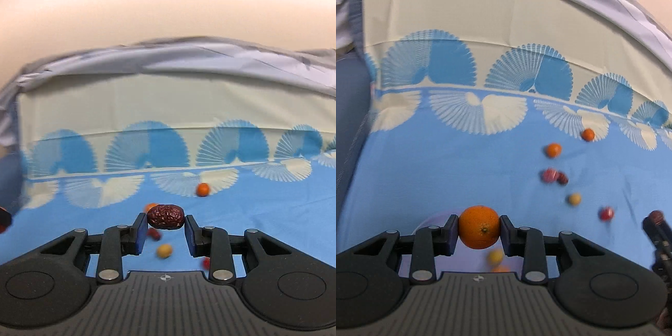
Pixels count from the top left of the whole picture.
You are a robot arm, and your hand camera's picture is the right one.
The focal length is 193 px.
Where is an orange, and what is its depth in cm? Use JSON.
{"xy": [479, 227], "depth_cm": 13.2}
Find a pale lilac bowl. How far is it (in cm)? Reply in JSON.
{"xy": [434, 220], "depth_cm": 30.5}
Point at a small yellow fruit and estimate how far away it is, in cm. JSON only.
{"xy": [495, 256], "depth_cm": 28.0}
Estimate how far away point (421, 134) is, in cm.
44.0
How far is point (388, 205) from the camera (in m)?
0.333
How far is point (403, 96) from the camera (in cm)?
47.2
